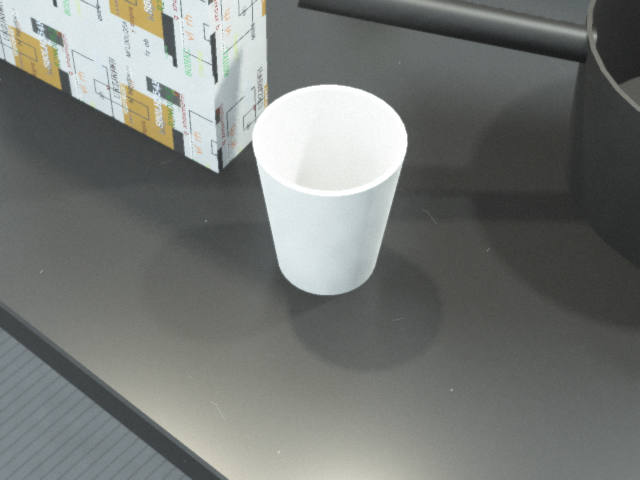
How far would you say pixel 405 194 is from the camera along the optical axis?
0.900m

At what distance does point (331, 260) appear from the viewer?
32.11 inches

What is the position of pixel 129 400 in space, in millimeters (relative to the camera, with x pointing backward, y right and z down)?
(-798, -105, 89)

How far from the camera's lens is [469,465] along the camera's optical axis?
0.773 metres

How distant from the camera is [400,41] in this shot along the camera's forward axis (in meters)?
0.992

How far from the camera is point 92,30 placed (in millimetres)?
888

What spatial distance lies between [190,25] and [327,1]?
80 millimetres

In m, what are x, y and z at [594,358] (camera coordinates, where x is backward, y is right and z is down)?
(-0.820, 0.156, 0.067)

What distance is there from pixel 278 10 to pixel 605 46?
0.234m

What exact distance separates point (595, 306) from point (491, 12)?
18.2cm

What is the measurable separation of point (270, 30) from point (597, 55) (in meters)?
0.267

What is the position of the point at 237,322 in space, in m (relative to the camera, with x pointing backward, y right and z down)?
(-0.834, -0.048, 0.048)

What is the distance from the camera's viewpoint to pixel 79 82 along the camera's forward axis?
93.6 centimetres

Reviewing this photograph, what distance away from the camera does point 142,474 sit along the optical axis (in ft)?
5.321

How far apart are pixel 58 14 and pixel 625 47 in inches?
14.31

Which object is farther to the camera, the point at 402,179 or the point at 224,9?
the point at 402,179

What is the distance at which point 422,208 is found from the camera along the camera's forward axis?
89.3 centimetres

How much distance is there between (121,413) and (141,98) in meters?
0.209

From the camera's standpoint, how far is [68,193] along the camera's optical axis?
2.943 feet

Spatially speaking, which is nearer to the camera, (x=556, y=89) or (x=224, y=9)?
(x=224, y=9)
